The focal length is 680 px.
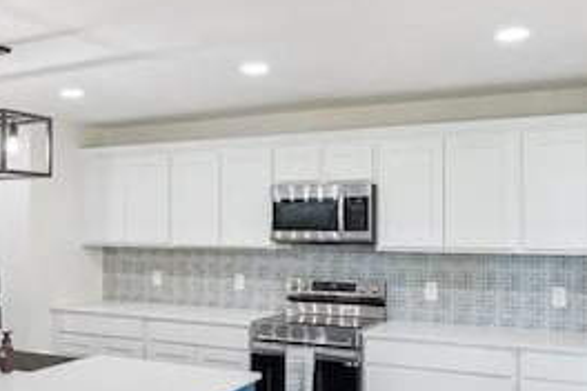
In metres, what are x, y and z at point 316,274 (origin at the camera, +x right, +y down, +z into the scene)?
(0.16, 0.57, 4.88)

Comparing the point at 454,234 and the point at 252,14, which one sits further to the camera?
the point at 454,234

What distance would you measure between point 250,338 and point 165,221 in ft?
4.08

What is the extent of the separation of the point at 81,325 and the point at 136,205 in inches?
40.0

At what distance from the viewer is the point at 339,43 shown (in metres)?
3.31

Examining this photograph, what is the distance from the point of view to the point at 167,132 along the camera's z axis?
5545mm

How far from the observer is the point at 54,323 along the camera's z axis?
17.0 feet

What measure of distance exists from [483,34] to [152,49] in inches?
61.6

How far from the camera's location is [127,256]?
18.7 ft

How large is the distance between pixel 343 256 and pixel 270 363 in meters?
0.93

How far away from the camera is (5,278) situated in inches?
201

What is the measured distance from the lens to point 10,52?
10.4ft

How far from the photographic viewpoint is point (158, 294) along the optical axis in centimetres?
552

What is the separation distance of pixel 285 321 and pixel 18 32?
2.53 metres

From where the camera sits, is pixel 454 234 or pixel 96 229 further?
pixel 96 229

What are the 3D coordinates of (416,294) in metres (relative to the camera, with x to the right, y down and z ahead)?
(0.82, 0.67, 4.59)

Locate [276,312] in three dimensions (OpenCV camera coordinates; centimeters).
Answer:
(-13, 86, 496)

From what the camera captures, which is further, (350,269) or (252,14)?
(350,269)

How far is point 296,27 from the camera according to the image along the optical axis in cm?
306

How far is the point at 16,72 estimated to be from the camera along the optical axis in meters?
3.70

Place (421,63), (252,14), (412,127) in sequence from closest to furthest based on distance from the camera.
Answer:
(252,14), (421,63), (412,127)

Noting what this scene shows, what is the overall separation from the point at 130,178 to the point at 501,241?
9.33ft

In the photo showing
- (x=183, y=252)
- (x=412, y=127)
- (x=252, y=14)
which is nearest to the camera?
(x=252, y=14)
